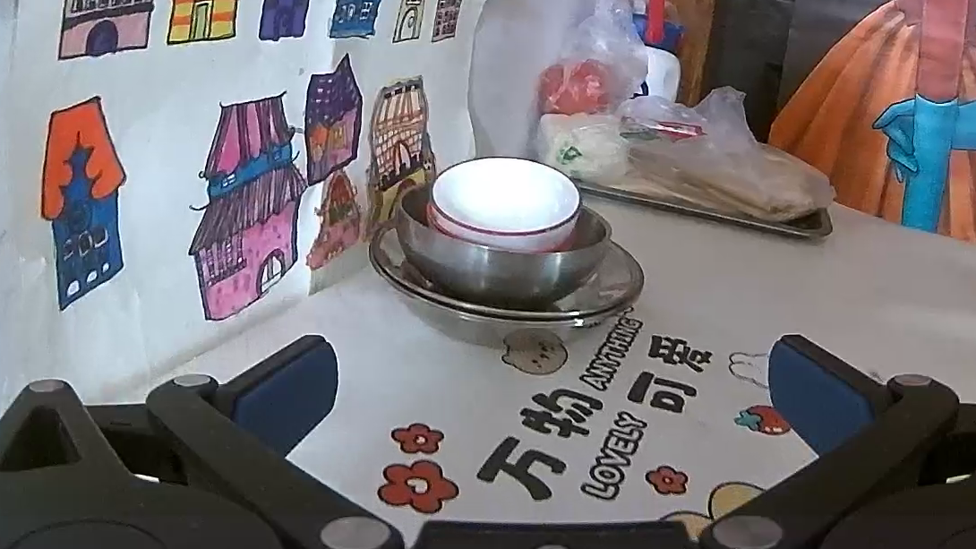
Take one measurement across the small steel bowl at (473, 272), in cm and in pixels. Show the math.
Real span ≈ 11.2 cm
Edge pixels: (398, 238), (600, 264)
Span in the image = sqrt((600 - 398)^2 + (264 - 238)^2) = 204 px
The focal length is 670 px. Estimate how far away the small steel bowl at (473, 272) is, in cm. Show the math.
Depth = focal length * real span / span in the image = 670 * 11.2 / 204 = 36.8 cm
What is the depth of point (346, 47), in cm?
36.6
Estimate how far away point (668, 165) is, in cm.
63.4
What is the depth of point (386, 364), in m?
0.33
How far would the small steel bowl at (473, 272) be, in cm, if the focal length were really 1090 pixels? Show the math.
Depth = focal length * real span / span in the image = 1090 * 11.2 / 204 = 59.8 cm
